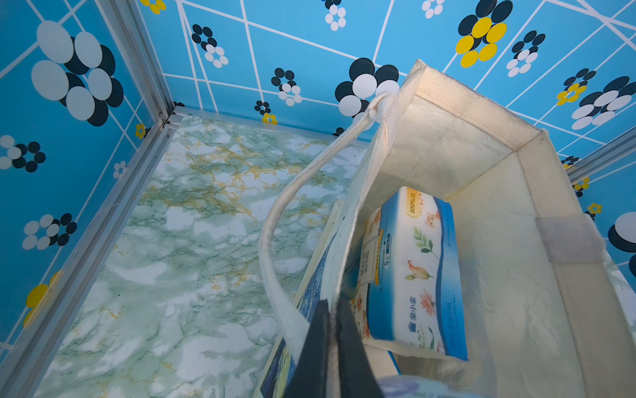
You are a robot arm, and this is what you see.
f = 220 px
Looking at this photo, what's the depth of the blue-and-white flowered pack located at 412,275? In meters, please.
0.195 m
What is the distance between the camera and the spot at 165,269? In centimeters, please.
33.6 cm
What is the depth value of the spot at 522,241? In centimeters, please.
22.0 cm
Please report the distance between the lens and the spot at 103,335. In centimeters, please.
28.3 cm
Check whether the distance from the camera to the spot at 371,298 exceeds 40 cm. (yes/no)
no
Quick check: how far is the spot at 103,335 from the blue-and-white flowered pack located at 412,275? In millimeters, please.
385 mm
